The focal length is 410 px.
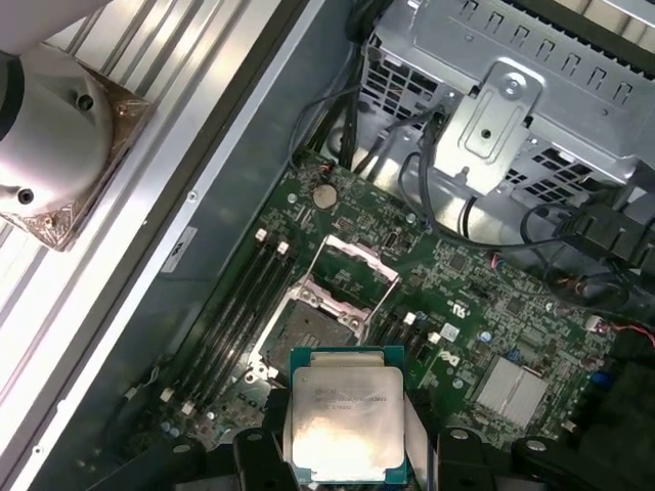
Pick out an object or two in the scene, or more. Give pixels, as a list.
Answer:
- cpu cover [360, 253]

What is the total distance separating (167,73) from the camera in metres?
0.378

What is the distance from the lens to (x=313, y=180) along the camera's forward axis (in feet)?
1.125

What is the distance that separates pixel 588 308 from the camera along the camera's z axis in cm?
32.7

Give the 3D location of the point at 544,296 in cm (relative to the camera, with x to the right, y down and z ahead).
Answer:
(18.1, 3.8, 33.1)

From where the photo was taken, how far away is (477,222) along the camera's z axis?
352mm

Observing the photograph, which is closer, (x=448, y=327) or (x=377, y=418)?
(x=377, y=418)

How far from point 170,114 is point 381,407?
333 mm

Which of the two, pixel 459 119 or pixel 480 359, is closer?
pixel 459 119

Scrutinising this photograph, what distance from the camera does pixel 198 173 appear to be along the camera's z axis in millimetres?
194

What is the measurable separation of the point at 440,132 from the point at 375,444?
20.4 centimetres

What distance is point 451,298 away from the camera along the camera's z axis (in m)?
0.335

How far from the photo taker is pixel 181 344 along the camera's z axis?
337 millimetres

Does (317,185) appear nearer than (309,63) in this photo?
No

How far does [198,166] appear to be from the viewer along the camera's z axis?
0.194 meters

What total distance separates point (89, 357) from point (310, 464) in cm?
11.5

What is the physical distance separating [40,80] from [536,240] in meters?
0.418

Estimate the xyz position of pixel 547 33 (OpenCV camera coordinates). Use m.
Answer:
(0.147, -0.144, 0.266)
